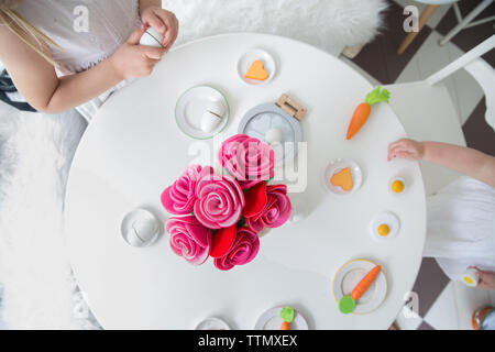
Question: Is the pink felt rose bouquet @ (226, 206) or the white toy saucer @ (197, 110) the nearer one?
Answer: pink felt rose bouquet

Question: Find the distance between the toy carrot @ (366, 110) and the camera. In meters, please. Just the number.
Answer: 0.77

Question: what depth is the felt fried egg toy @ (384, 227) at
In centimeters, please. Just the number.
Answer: 77

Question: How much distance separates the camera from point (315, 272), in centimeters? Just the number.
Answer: 78

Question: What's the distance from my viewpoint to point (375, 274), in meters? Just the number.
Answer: 0.76

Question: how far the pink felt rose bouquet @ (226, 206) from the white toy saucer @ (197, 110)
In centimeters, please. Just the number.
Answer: 34

